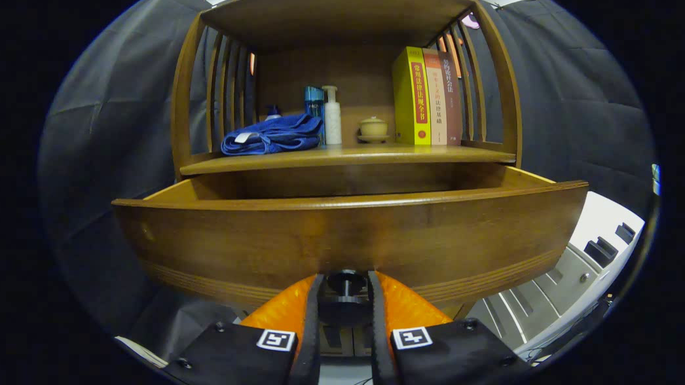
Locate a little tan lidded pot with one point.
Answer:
[373,129]

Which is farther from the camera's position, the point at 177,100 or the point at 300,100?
the point at 300,100

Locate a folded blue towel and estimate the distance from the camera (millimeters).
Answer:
[272,135], 381 millimeters

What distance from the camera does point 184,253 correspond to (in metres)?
0.16

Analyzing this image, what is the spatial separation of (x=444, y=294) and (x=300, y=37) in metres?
0.75

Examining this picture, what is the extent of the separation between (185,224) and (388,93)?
65.1 centimetres

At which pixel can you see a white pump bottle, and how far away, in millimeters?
(331, 116), 574 millimeters

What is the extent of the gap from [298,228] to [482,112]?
0.43 m

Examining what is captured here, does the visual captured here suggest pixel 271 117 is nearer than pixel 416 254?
No

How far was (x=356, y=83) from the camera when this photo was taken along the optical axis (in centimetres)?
58.7

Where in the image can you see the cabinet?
[344,12]

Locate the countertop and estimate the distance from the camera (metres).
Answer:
(348, 159), 0.287 metres

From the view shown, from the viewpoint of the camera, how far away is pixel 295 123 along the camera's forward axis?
438 mm

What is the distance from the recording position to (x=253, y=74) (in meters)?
0.55

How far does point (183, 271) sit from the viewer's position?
169 millimetres

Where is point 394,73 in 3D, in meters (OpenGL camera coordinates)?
(0.155, 0.413, -0.539)

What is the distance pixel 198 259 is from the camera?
161mm

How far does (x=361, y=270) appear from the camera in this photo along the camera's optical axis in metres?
0.15

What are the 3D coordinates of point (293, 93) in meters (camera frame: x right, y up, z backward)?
(-0.156, 0.357, -0.602)

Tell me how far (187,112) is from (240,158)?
0.521 feet

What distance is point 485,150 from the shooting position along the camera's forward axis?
323 mm

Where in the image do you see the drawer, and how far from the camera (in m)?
(350, 234), 0.144 m
